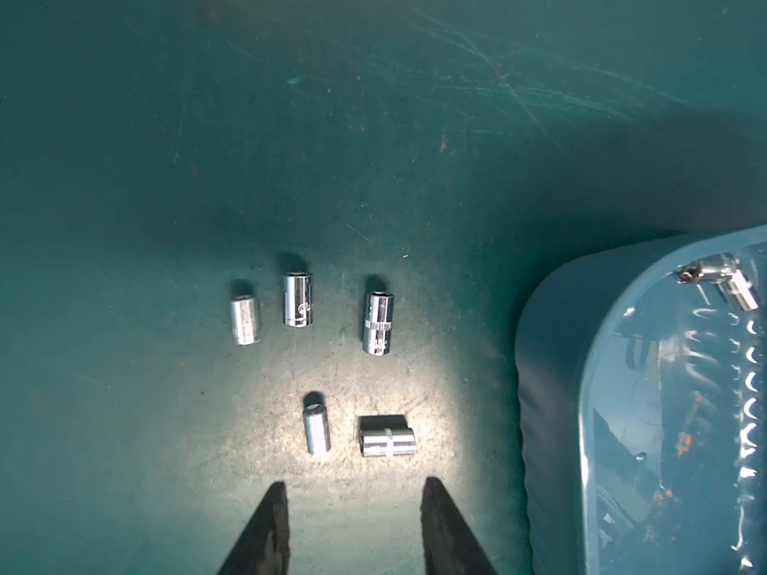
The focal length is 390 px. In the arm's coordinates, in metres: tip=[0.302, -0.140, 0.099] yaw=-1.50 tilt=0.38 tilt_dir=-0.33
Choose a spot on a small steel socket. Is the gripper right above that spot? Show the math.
Small steel socket: pixel (244, 305)
Going straight down, the gripper lands at: (329, 342)
Offset right in the picture ~ -0.037 m
Offset up in the picture ~ 0.020 m
Picture right, in the arm's axes = (cos(yaw), sin(yaw)) = (cos(-1.50), sin(-1.50)) = (0.071, -0.997)
Picture up, in the arm's axes = (-sin(yaw), cos(yaw)) = (0.997, 0.071)
Move = offset right * picture right + offset up * picture up = -0.037 * (0.071, -0.997) + 0.020 * (0.997, 0.071) = (0.017, 0.038) m
Goal = tip + move = (0.302, -0.140) + (0.017, 0.038) = (0.319, -0.102) m
Distance to move = sqrt(0.017**2 + 0.038**2) = 0.042 m
Lined up (within 0.02 m)? 0.042 >= 0.02, so no
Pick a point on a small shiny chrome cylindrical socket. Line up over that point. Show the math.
Small shiny chrome cylindrical socket: pixel (379, 301)
Going straight down, the gripper lands at: (329, 342)
Offset right in the picture ~ 0.020 m
Offset up in the picture ~ 0.020 m
Picture right, in the arm's axes = (cos(yaw), sin(yaw)) = (cos(-1.50), sin(-1.50)) = (0.071, -0.997)
Picture up, in the arm's axes = (-sin(yaw), cos(yaw)) = (0.997, 0.071)
Move = offset right * picture right + offset up * picture up = 0.020 * (0.071, -0.997) + 0.020 * (0.997, 0.071) = (0.021, -0.019) m
Goal = tip + move = (0.302, -0.140) + (0.021, -0.019) = (0.323, -0.159) m
Distance to move = sqrt(0.021**2 + (-0.019)**2) = 0.028 m
Lined up to begin with (within 0.02 m)? 0.028 >= 0.02, so no
